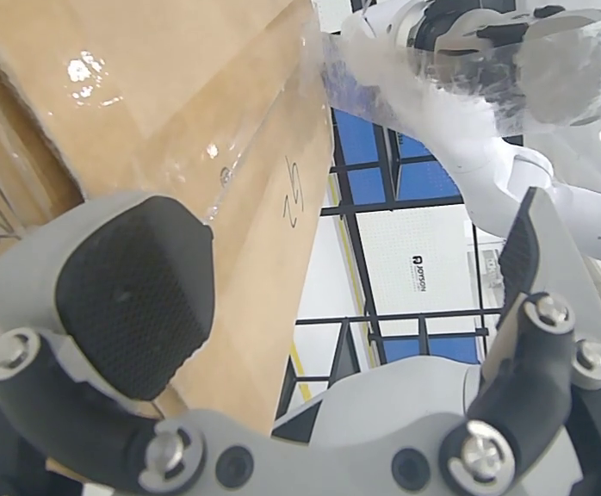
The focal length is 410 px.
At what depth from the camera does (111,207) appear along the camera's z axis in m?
0.083

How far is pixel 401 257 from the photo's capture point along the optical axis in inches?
142.42

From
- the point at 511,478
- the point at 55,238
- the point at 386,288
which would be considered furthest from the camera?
the point at 386,288

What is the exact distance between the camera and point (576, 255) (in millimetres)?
99

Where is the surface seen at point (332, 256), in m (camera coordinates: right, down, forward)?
(0.249, 0.059, 3.227)

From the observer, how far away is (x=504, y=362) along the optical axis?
0.080 meters

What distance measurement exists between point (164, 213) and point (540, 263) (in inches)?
3.48

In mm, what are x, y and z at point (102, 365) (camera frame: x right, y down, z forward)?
(-33, 20, 75)

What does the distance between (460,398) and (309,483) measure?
0.468 meters

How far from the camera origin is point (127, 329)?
0.081m

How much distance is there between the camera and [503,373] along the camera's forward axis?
0.077 metres

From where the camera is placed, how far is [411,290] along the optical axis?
377.5 centimetres

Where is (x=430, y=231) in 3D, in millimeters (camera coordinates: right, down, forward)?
(1088, -135, 3420)

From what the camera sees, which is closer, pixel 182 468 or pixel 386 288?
pixel 182 468

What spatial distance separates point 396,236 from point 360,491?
3.543m

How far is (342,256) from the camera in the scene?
345.4 cm

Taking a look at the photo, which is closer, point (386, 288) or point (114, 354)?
point (114, 354)

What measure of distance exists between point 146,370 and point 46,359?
2.0 centimetres

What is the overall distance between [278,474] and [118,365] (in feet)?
0.115

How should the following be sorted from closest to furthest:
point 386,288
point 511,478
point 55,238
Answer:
point 511,478 → point 55,238 → point 386,288

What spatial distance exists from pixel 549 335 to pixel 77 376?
82 mm

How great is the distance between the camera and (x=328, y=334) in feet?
9.486
